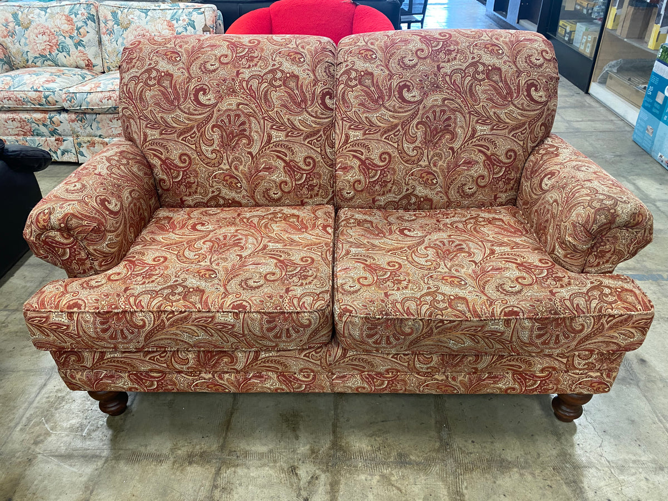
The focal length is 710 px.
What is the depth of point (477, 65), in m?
1.971
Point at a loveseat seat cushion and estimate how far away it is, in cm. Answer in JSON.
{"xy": [473, 289], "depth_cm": 167.5}
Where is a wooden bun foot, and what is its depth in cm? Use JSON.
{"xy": [569, 406], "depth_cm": 181.0}
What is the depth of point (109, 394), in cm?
182.5
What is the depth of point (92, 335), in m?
1.662
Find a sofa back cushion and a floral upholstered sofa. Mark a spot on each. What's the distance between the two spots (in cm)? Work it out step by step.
Sofa back cushion: pixel (440, 116), depth: about 198.3 cm
Floral upholstered sofa: pixel (342, 226), depth: about 196.8 cm
Offset across the image: about 41.0 cm
Depth offset = 198.3 - 196.8 = 1.5 cm
Total distance = sqrt(offset across the image^2 + depth offset^2) = sqrt(41.0^2 + 1.5^2) = 41.0 cm
